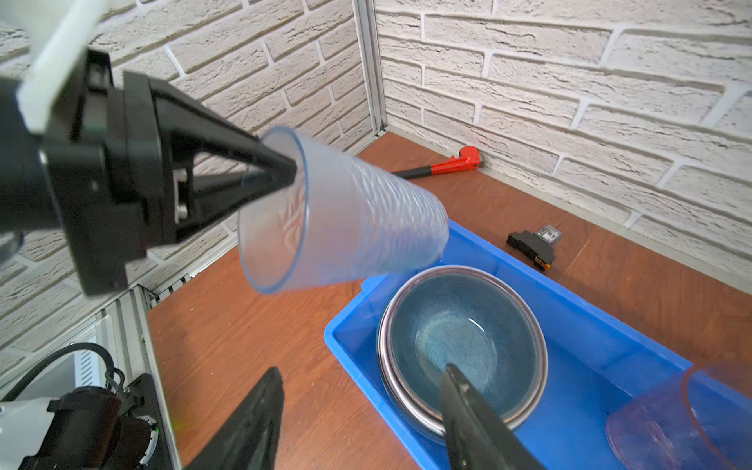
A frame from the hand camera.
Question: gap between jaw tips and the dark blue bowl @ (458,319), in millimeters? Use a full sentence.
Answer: The separation between the fingertips and the dark blue bowl @ (458,319) measures 261 mm.

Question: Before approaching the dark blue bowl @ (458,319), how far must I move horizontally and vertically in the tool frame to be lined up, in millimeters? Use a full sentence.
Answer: The sideways and vertical offset from the gripper's axis to the dark blue bowl @ (458,319) is 122 mm to the right and 148 mm down.

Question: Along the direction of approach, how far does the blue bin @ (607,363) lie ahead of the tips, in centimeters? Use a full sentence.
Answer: The gripper's remaining advance to be level with the blue bin @ (607,363) is 14.7 cm.

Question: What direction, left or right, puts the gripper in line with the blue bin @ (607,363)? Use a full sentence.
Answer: To center on the blue bin @ (607,363), the arm must translate right.

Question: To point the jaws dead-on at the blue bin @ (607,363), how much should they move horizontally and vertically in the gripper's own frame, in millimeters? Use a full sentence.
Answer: The sideways and vertical offset from the gripper's axis to the blue bin @ (607,363) is 296 mm to the right and 185 mm down.

